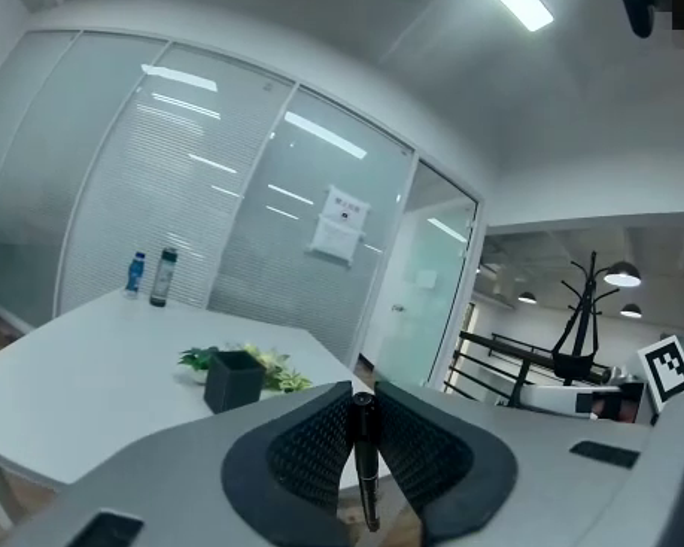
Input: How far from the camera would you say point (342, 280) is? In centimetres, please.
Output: ~163.1cm
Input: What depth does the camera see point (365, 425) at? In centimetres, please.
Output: ~9.8cm
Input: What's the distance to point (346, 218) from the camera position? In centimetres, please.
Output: ~159.9cm
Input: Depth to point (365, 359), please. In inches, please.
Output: ~114.7in
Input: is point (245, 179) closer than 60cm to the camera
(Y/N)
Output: N
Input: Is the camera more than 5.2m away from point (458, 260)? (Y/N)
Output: N
